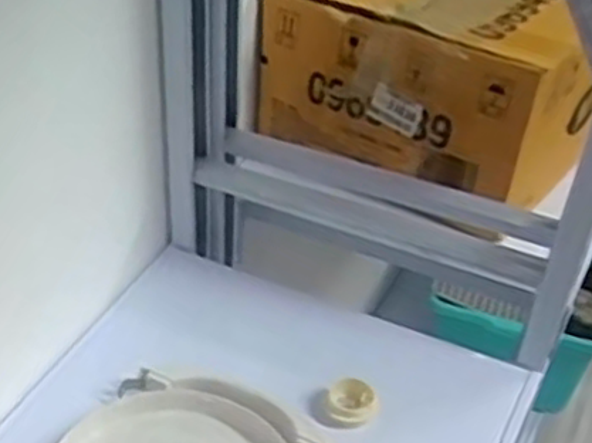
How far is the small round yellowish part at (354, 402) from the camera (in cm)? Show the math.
Edge pixels: (323, 402), (377, 402)
Actual size: about 4.9 cm
Apparent size = 377 - 323 = 54 px
Focal length: about 910 px
Distance from the camera = focal length * actual size / apparent size = 910 * 4.9 / 54 = 82.6 cm
